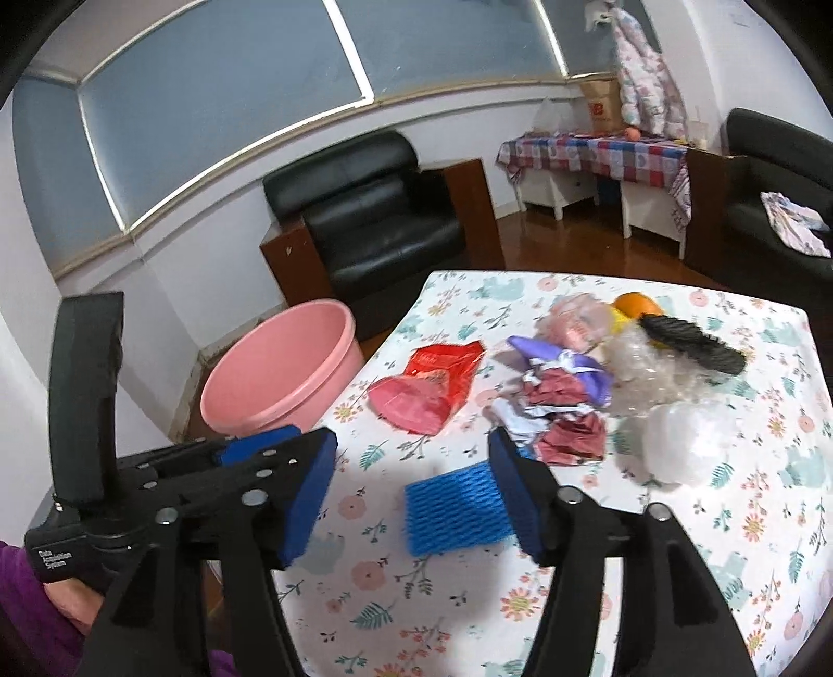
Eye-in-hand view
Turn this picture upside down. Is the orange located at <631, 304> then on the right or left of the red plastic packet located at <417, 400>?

left

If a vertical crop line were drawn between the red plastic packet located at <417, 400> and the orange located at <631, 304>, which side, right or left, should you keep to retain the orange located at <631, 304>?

right

